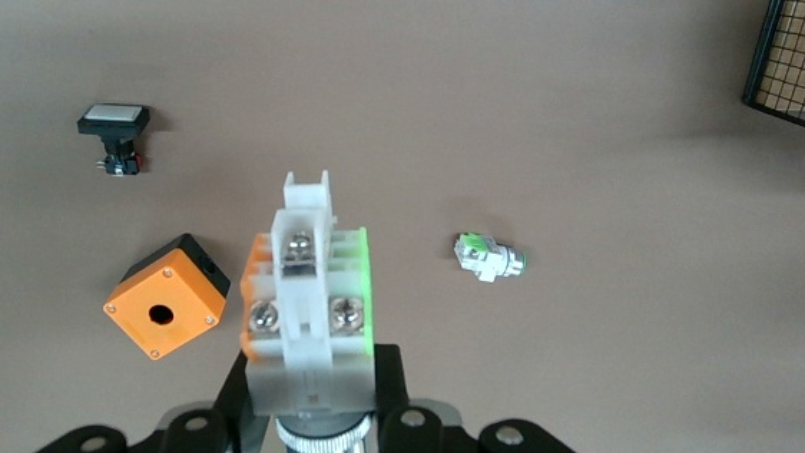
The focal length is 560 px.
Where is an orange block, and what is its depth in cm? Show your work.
Position in the image: (168, 300)
Edge pixels: (139, 263), (199, 334)
Span in pixels = √((199 − 139)² + (334 − 263)²) = 93 px
Physical span ≈ 8.7 cm
Depth = focal length × physical span ÷ span in pixels = 560 × 8.7 ÷ 93 = 52.4 cm
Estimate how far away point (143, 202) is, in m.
0.519
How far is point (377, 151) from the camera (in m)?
0.508
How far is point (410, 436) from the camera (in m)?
0.111
